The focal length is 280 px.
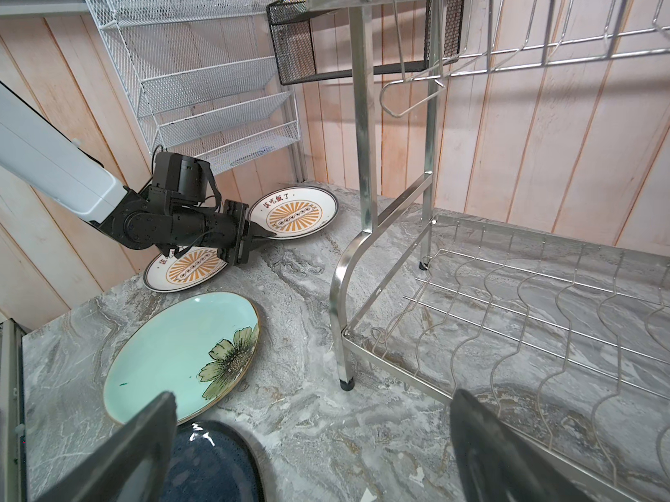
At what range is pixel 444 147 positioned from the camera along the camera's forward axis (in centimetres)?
58.4

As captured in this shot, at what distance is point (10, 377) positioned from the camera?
1.193 feet

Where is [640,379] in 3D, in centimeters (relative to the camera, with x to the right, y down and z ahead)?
(29.7, 11.7, 30.6)

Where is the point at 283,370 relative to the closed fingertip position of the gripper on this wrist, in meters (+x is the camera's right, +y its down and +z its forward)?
(-0.056, 0.088, 0.249)

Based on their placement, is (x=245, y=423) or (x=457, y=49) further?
(x=457, y=49)

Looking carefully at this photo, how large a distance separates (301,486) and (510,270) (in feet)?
1.264

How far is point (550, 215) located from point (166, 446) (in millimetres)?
615

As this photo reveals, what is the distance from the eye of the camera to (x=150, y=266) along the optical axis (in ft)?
1.754

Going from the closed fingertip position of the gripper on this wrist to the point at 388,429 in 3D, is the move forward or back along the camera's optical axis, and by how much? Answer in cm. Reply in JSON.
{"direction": "forward", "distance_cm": 18.9}

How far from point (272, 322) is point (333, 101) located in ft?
1.803

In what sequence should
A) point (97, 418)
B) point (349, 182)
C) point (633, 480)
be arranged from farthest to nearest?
point (349, 182) > point (97, 418) > point (633, 480)

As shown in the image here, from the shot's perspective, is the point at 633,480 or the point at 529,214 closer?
the point at 633,480

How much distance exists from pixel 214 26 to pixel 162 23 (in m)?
0.148

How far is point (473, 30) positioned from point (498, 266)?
0.362 meters

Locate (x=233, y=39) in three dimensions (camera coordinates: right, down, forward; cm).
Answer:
(-23.3, -45.0, 61.2)

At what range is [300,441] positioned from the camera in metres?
0.280

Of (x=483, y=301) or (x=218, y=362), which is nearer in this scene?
(x=218, y=362)

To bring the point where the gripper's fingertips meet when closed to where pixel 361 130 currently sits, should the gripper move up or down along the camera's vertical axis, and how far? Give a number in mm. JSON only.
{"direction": "up", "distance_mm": 143}

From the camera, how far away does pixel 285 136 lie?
0.689m

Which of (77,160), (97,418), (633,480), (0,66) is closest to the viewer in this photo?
(633,480)

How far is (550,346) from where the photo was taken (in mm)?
341

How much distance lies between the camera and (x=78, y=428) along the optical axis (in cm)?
30.5

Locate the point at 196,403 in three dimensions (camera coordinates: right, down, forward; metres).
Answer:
(-0.159, 0.162, 0.309)

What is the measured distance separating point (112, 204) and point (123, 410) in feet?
0.730

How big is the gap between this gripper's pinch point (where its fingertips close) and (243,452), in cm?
22.3

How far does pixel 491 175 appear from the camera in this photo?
549 mm

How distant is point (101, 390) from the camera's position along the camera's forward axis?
1.127 feet
